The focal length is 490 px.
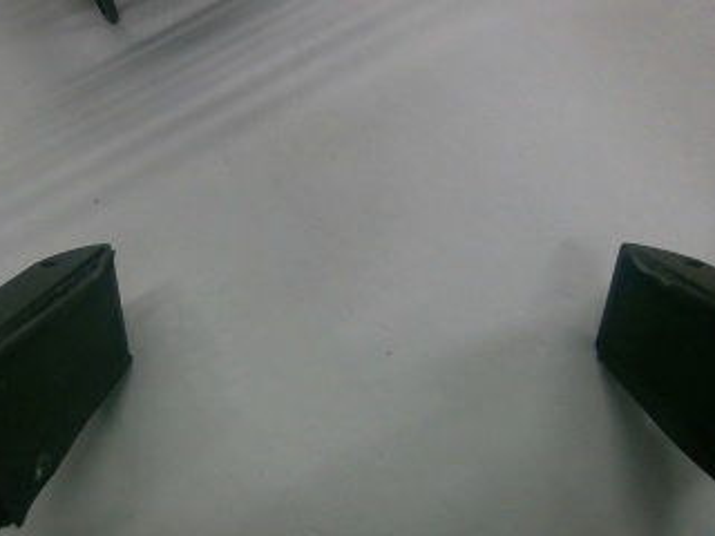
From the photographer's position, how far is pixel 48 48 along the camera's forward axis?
125 millimetres

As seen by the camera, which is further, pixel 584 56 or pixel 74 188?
pixel 584 56

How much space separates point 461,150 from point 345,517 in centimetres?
8.5

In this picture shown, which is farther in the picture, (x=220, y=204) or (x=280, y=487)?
(x=220, y=204)

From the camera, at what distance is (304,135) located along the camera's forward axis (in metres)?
0.12

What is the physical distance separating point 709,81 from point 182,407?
152mm

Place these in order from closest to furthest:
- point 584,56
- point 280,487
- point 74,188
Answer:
point 280,487, point 74,188, point 584,56

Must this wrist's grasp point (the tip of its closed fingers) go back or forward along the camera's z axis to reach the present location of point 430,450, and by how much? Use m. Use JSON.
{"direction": "back", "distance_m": 0.019}

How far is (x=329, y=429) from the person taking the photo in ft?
0.31

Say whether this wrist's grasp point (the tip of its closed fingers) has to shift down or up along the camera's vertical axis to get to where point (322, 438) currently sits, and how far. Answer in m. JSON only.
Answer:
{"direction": "down", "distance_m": 0.031}

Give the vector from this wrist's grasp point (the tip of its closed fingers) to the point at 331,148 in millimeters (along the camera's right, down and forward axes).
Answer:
(-10, -31, 6)

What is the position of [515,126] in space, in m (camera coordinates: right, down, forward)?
(0.039, -0.035, 0.123)

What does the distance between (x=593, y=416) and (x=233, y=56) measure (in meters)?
0.12

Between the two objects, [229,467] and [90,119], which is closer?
[229,467]

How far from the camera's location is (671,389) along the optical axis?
76 millimetres

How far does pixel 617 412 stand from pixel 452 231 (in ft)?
0.16

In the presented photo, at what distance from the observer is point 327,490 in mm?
90

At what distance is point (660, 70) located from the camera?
0.433 ft

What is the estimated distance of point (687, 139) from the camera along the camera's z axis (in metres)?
0.12

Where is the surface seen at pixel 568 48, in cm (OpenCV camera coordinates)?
(5.7, -5.9, 13.3)

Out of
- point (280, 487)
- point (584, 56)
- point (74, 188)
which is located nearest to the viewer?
point (280, 487)

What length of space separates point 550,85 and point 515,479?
0.10 m

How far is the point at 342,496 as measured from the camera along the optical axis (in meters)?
0.09

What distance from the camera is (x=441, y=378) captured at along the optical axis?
0.323ft

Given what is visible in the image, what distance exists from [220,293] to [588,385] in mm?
78

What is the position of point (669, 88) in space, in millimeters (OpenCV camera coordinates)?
(81, -47, 130)

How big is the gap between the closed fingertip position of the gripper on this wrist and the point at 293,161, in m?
0.03
